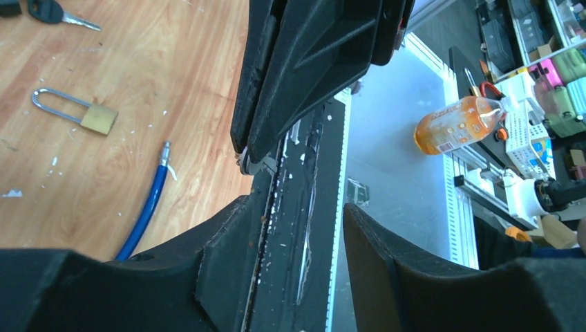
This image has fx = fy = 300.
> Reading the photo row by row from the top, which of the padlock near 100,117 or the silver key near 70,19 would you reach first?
the silver key
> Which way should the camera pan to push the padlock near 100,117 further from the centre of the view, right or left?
right
